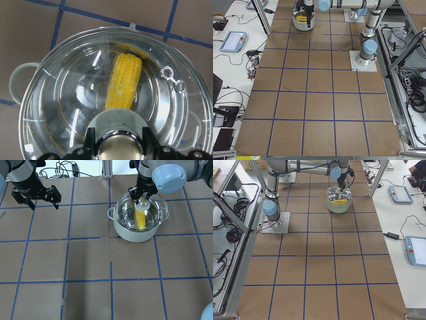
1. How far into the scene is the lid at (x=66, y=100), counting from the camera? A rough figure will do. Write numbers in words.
Twenty-seven centimetres
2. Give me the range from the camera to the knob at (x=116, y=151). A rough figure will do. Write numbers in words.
Thirteen centimetres
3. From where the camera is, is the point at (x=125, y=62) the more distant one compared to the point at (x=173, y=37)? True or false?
False
